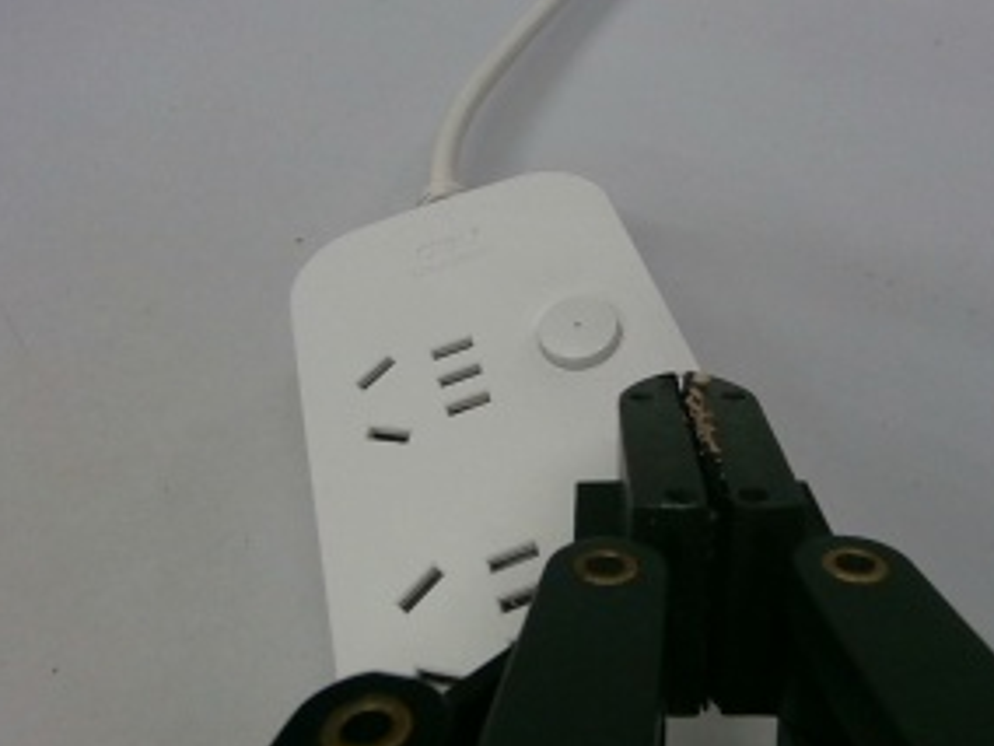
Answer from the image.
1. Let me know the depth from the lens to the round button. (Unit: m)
0.132
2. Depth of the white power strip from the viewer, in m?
0.140
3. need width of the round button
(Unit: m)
0.014
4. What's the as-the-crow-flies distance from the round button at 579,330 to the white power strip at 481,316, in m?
0.020
